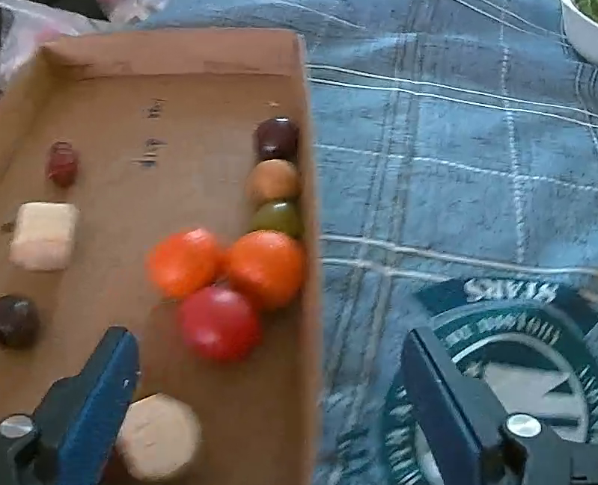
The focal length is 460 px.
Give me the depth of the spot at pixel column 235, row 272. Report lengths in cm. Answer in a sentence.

From the viewpoint of this photo, the spot at pixel column 235, row 272 is 19.5 cm away.

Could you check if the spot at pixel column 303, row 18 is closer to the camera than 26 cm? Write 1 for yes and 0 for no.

0

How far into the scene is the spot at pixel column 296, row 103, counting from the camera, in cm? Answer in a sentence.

The spot at pixel column 296, row 103 is at a depth of 28.7 cm.

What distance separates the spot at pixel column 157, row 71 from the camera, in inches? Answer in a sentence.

The distance from the camera to the spot at pixel column 157, row 71 is 12.5 in.

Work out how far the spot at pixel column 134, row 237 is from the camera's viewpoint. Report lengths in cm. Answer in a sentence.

The estimated depth of the spot at pixel column 134, row 237 from the camera is 23.2 cm.

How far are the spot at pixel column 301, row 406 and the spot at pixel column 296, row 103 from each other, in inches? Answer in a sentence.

The segment joining the spot at pixel column 301, row 406 and the spot at pixel column 296, row 103 has a length of 7.4 in.

